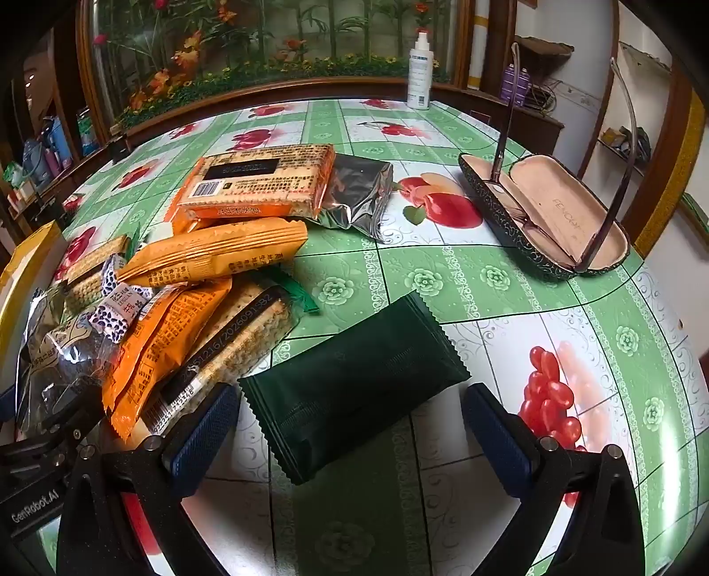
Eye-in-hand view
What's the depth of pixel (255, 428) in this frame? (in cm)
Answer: Approximately 10.3cm.
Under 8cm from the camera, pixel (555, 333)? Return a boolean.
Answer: false
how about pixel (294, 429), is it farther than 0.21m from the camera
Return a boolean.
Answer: false
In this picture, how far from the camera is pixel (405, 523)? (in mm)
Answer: The depth is 80mm.
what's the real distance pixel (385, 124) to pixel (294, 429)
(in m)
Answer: Around 0.402m.
